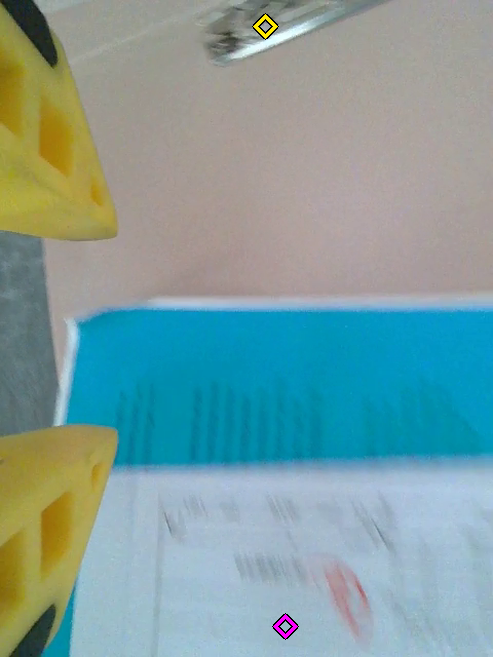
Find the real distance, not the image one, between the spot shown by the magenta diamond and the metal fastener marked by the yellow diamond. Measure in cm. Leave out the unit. 28
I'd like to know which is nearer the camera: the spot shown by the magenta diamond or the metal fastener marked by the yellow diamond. spot shown by the magenta diamond
